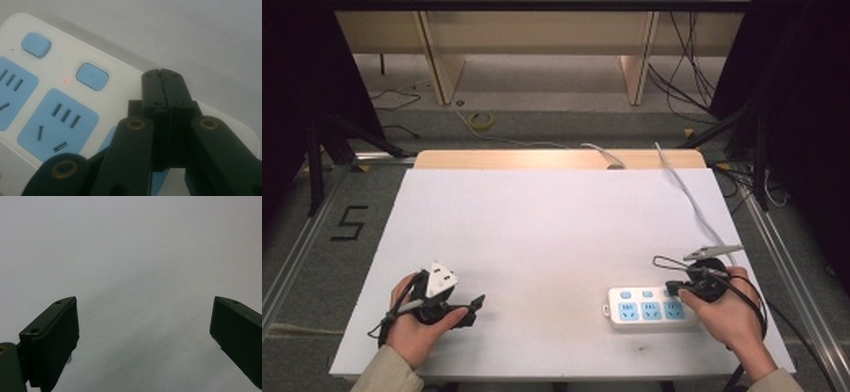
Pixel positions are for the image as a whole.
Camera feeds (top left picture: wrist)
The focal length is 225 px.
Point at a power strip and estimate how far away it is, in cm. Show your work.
Location: (40, 103)
Edge pixels: (7, 144), (84, 43)
Size in pixels = sqrt((84 - 7)^2 + (144 - 43)^2) = 127 px
Physical size: about 6.8 cm
Distance from the camera = focal length * physical size / size in pixels = 225 * 6.8 / 127 = 12.0 cm
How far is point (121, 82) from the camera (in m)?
0.12
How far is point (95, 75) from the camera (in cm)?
12.5
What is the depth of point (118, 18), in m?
0.17
